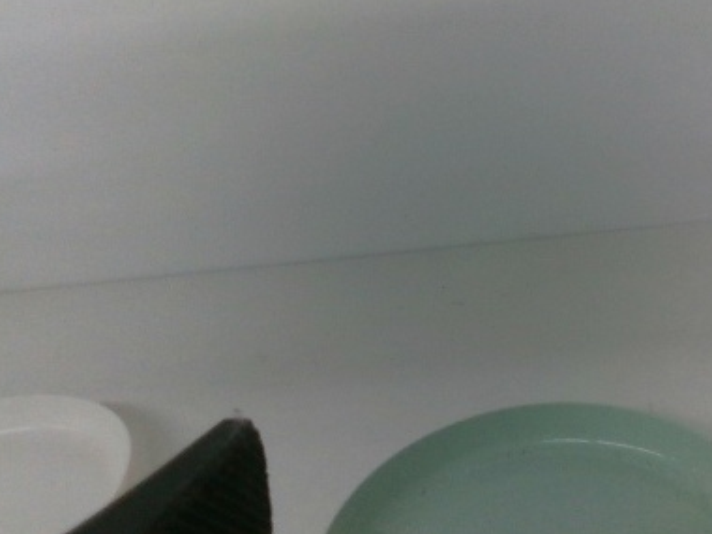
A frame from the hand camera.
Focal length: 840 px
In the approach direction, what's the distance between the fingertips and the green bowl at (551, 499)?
9 inches
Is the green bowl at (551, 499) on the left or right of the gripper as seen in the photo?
right
